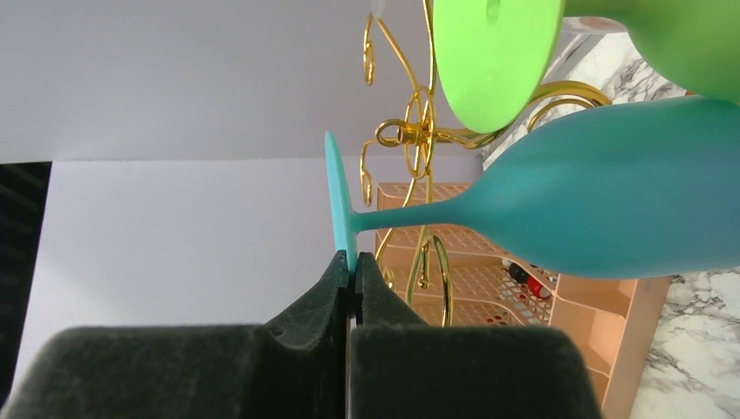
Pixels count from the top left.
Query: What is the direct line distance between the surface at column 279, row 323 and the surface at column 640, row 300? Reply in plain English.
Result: The distance is about 46 cm.
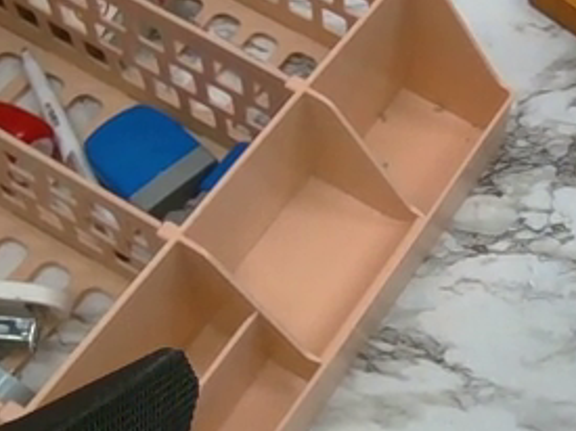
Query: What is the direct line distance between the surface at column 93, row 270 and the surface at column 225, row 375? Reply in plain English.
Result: The distance is about 11 cm.
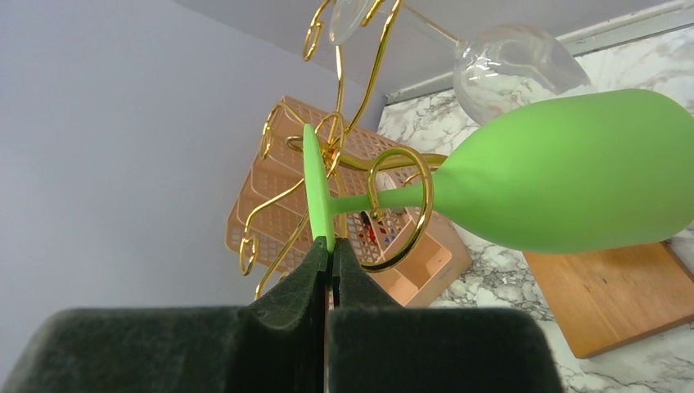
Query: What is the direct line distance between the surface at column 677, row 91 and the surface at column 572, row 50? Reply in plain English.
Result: The distance is about 15 cm.
